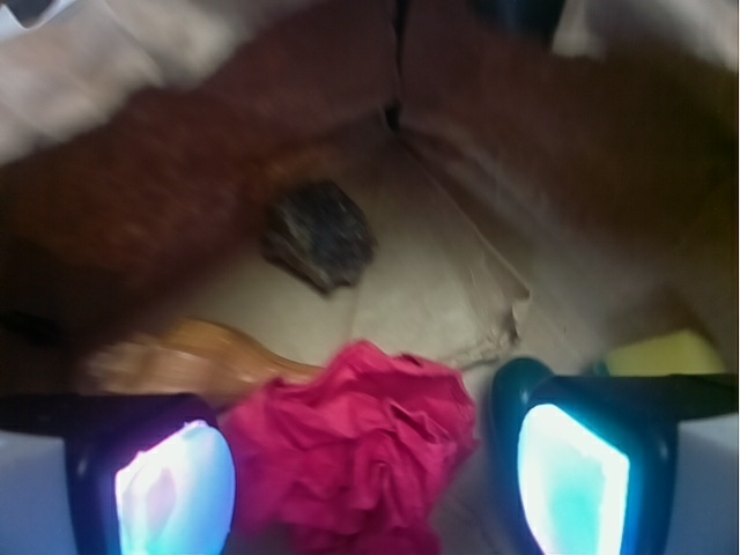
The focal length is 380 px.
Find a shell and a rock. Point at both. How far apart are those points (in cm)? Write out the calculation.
Shell: pixel (190, 355), depth ≈ 10.6 cm
Rock: pixel (319, 234), depth ≈ 12.2 cm
Difference across the image ≈ 5.0 cm
Depth difference = 12.2 - 10.6 = 1.6 cm
Total distance = √(difference across the image² + depth difference²) = √(5.0² + 1.6²) = 5.2 cm
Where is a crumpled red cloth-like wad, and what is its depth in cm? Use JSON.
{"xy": [359, 444], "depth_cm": 8.2}
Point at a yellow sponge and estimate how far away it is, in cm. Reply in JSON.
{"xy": [666, 350], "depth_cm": 10.6}
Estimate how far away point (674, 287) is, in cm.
10.9
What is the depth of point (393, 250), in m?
0.139
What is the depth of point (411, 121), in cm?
13.7
